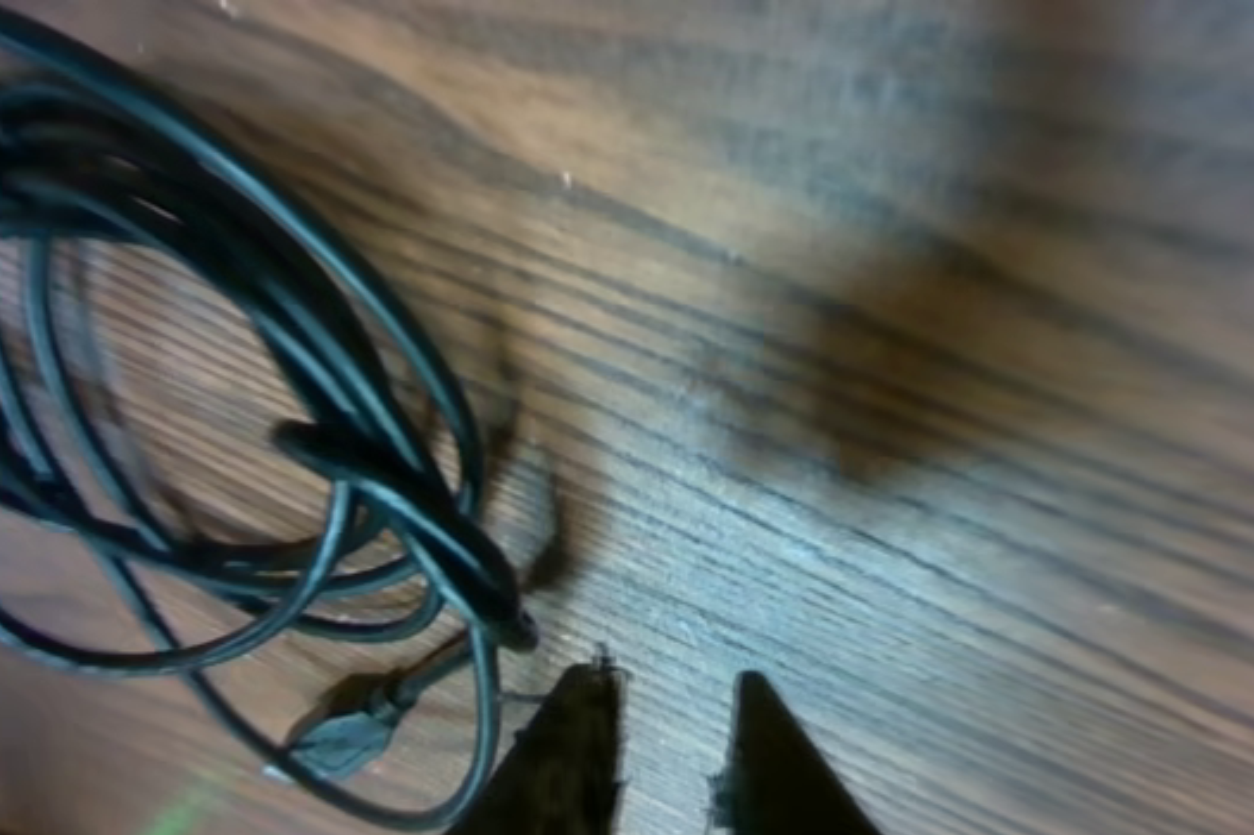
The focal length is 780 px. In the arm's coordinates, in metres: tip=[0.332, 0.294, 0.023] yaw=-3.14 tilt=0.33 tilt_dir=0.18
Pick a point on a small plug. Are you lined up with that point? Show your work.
Small plug: at (341, 736)
Where the gripper would land: (743, 564)
Gap right in the image ~ -0.084 m
Gap up in the image ~ -0.062 m
Image right, in the arm's axes = (cos(yaw), sin(yaw)) = (cos(-3.14), sin(-3.14)) = (-1.000, -0.002)
Image up, in the arm's axes = (-sin(yaw), cos(yaw)) = (0.002, -1.000)
Move = gap right * image right + gap up * image up = -0.084 * (-1.000, -0.002) + (-0.062) * (0.002, -1.000) = (0.084, 0.062) m
Target = tip + move = (0.332, 0.294) + (0.084, 0.062) = (0.416, 0.356) m
Distance to move = sqrt(0.084**2 + 0.062**2) = 0.104 m
Lined up (within 0.02 m)? 0.104 >= 0.02, so no
